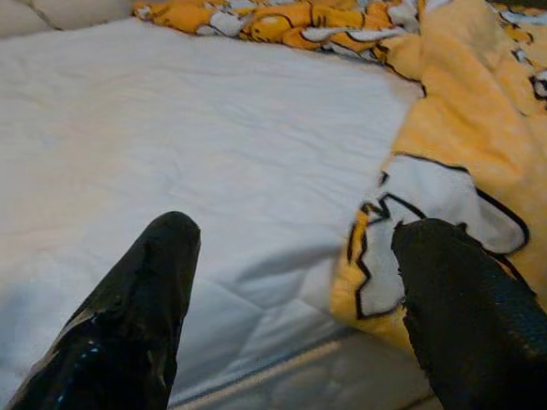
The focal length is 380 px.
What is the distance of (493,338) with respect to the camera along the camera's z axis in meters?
0.062

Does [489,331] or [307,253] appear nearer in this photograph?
[489,331]

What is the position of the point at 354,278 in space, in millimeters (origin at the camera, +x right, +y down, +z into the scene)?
(72, 66, 345)

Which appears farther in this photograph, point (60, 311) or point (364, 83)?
point (364, 83)

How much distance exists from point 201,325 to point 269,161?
220 millimetres

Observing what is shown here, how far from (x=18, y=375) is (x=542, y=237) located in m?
0.496

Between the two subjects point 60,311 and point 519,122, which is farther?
point 519,122

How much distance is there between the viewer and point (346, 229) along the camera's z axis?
0.372 m

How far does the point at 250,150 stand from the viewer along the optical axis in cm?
50.2

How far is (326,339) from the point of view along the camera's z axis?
0.375 m

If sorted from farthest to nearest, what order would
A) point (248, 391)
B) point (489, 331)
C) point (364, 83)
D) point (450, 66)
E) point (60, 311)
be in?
1. point (364, 83)
2. point (450, 66)
3. point (248, 391)
4. point (60, 311)
5. point (489, 331)

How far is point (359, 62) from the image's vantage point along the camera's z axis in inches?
29.71

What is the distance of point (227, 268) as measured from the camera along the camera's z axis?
0.348 m

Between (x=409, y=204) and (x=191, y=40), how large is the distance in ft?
2.585

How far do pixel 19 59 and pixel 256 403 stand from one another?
94.3cm

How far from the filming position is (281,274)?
1.162 ft

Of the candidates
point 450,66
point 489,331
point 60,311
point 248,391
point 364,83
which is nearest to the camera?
point 489,331

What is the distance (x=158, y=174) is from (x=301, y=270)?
0.715ft

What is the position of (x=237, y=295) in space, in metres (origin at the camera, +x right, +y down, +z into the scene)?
(-0.032, 0.081, 0.343)

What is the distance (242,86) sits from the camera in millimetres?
691

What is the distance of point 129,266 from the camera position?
7.2cm

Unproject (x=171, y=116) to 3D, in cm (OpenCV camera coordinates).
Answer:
(-16.1, -13.8, 59.6)

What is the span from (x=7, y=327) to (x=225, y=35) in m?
0.846
